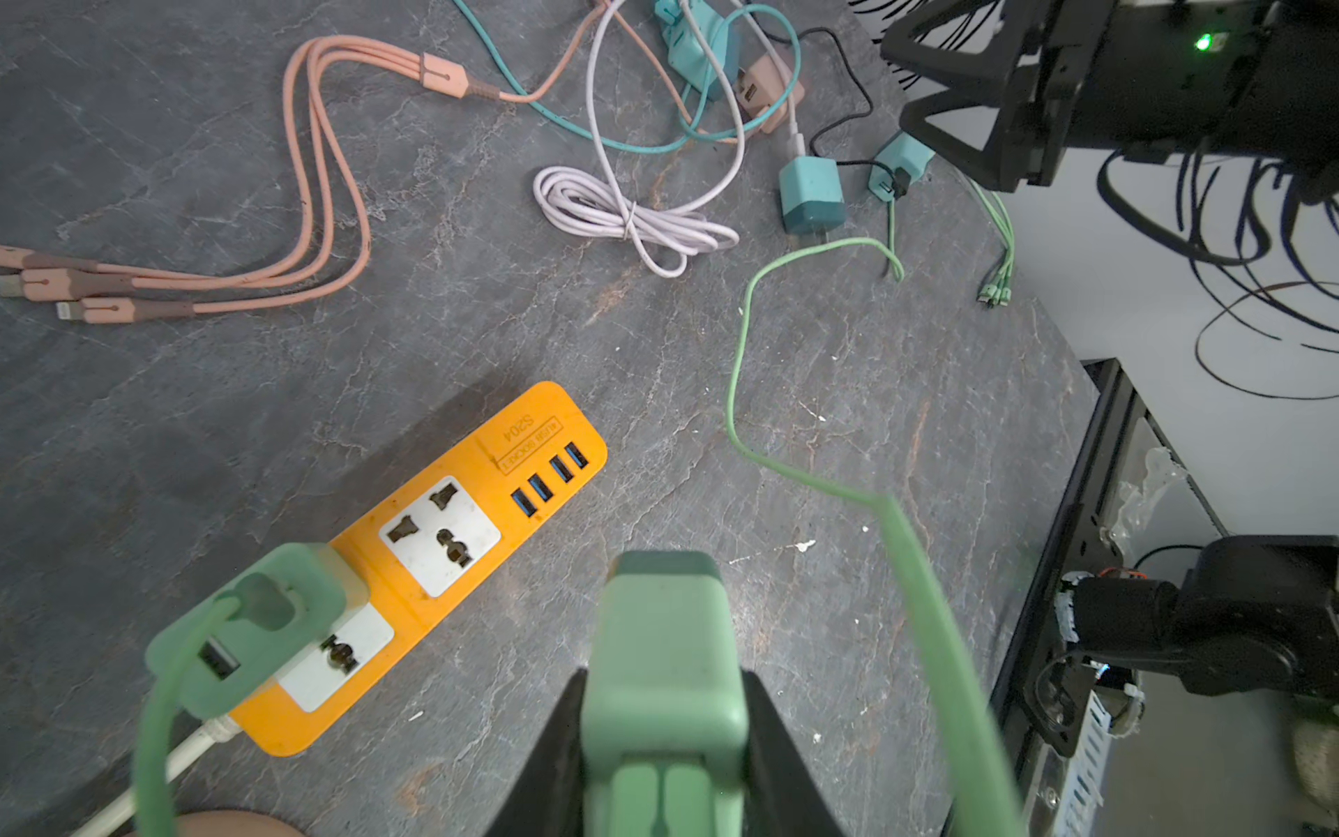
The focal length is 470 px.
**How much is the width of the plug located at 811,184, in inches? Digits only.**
1.8

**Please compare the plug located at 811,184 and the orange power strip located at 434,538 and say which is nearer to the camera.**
orange power strip

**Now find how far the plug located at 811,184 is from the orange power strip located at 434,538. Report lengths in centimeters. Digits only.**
31.9

